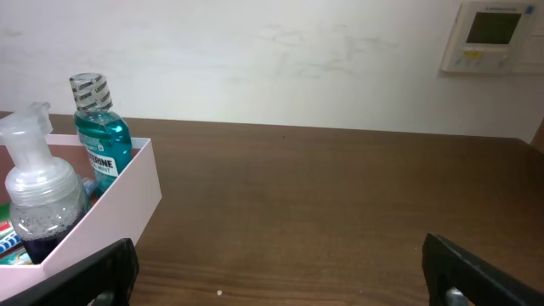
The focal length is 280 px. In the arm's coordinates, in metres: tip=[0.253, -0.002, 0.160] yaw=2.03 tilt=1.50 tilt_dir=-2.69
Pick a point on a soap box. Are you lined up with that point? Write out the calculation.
Soap box: at (116, 219)
Going straight down, the gripper lands: below the picture
Gap right in the picture ≈ -0.147 m
Gap up in the picture ≈ 0.138 m
Picture right, in the arm's axes = (cos(yaw), sin(yaw)) = (cos(2.03), sin(2.03)) = (-0.443, 0.896)
Picture up, in the arm's axes = (-sin(yaw), cos(yaw)) = (-0.896, -0.443)
Move = gap right × picture right + gap up × picture up = -0.147 × (-0.443, 0.896) + 0.138 × (-0.896, -0.443) = (-0.059, -0.193) m
Goal = tip + move = (0.253, -0.002) + (-0.059, -0.193) = (0.194, -0.195) m
Length of the move = √((-0.059)² + (-0.193)²) = 0.202 m
Lined up (within 0.02 m)? 0.202 ≥ 0.02, so no
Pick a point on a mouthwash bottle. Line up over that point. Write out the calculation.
Mouthwash bottle: at (103, 128)
Going straight down, the gripper lands: below the picture
Gap right in the picture ≈ -0.177 m
Gap up in the picture ≈ 0.202 m
Picture right, in the arm's axes = (cos(yaw), sin(yaw)) = (cos(2.03), sin(2.03)) = (-0.443, 0.896)
Picture up, in the arm's axes = (-sin(yaw), cos(yaw)) = (-0.896, -0.443)
Move = gap right × picture right + gap up × picture up = -0.177 × (-0.443, 0.896) + 0.202 × (-0.896, -0.443) = (-0.103, -0.248) m
Goal = tip + move = (0.253, -0.002) + (-0.103, -0.248) = (0.150, -0.250) m
Length of the move = √((-0.103)² + (-0.248)²) = 0.269 m
Lined up already (within 0.02 m)? 0.269 ≥ 0.02, so no
